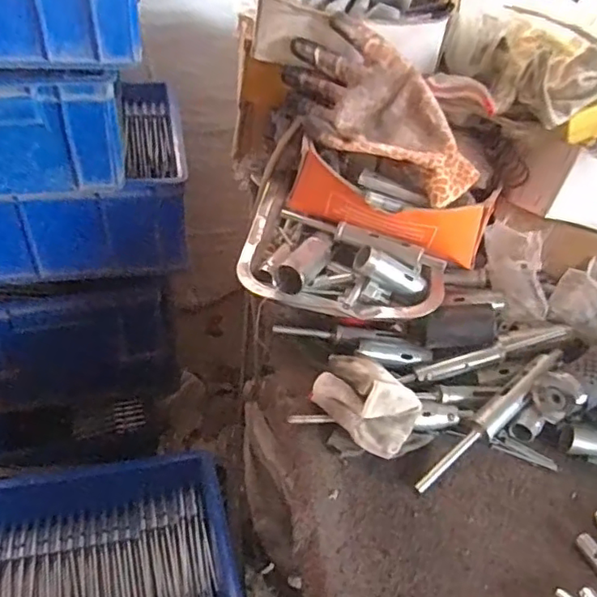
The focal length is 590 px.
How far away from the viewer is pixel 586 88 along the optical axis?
1.721 feet

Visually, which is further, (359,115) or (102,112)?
(102,112)

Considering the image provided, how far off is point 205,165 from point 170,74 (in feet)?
0.614

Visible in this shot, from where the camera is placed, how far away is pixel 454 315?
20.29 inches

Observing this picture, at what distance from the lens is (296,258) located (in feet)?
1.691

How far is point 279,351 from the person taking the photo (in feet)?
1.704

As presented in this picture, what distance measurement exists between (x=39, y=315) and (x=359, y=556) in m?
0.593

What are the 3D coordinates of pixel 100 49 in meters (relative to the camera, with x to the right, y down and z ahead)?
(-0.199, -0.241, 0.622)

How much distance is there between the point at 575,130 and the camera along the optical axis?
550 millimetres

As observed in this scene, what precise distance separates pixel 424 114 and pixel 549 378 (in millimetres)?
250

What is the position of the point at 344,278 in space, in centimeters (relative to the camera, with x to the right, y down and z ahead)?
(4.1, -1.3, 53.7)

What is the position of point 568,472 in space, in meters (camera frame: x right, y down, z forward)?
(0.224, 0.147, 0.473)

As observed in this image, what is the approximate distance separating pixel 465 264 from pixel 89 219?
47.8 centimetres

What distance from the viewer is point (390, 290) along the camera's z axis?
528mm

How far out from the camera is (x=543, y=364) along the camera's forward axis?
1.673 ft

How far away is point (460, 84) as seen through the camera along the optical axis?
0.576 meters

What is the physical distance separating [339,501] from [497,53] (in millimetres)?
476

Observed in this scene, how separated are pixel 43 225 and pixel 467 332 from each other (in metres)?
0.534

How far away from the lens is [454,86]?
579 mm
